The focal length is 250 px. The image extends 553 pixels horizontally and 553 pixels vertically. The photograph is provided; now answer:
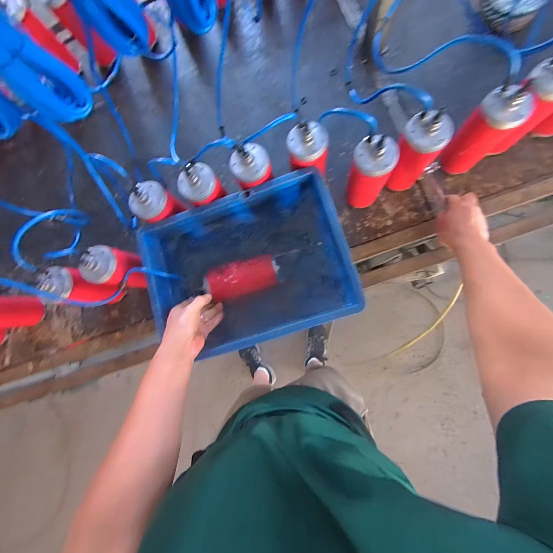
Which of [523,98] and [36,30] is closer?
[523,98]

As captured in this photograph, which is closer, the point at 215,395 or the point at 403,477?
the point at 403,477

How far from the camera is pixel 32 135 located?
81.2 centimetres

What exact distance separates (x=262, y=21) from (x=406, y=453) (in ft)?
5.974

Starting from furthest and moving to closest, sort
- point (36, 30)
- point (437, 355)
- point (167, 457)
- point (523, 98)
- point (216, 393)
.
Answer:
1. point (216, 393)
2. point (437, 355)
3. point (36, 30)
4. point (523, 98)
5. point (167, 457)

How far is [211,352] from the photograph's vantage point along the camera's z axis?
46.7 cm

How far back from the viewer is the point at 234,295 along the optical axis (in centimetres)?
57.1

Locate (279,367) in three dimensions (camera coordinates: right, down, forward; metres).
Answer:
(0.014, 0.479, 1.318)

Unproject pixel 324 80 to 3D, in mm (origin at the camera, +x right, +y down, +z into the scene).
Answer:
(128, -517, 664)

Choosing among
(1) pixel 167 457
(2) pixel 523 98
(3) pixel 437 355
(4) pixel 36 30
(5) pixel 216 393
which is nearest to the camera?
(1) pixel 167 457

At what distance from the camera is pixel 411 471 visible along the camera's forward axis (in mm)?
1236

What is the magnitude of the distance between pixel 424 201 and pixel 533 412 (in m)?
0.476

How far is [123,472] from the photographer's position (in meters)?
0.321

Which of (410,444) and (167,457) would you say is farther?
(410,444)

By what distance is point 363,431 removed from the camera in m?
0.464

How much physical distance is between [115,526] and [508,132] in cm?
82.8

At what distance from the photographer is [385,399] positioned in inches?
50.33

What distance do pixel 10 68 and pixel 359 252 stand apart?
0.615 metres

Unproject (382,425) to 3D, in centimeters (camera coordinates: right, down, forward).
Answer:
(48.5, 68.2, 115.2)

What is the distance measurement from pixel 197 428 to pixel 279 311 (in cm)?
110.3

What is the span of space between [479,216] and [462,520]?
19.98 inches

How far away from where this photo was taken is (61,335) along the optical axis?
685 mm

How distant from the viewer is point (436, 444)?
1.248 metres
